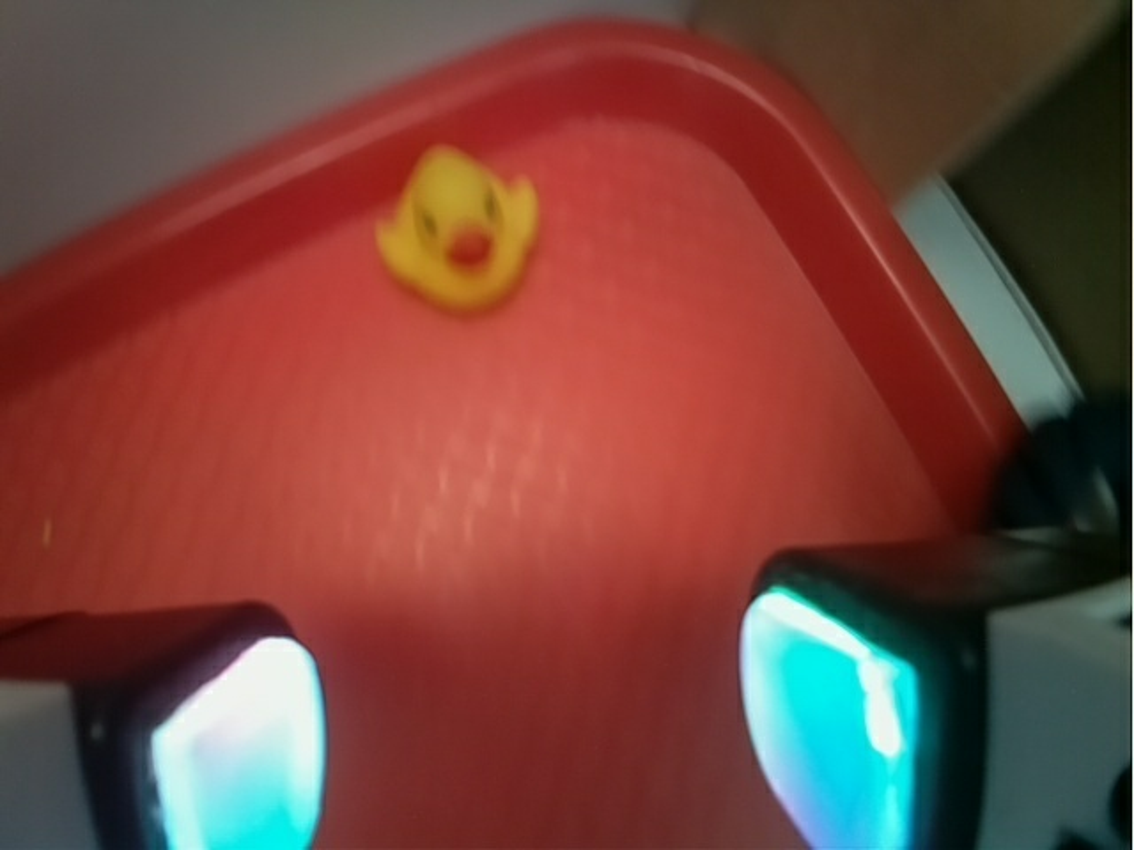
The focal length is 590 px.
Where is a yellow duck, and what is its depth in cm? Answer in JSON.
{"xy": [458, 238], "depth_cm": 11.8}
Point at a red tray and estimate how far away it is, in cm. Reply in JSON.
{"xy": [514, 512], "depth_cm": 12.8}
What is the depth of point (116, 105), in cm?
10.7
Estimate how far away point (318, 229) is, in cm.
13.6
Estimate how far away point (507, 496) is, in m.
0.128
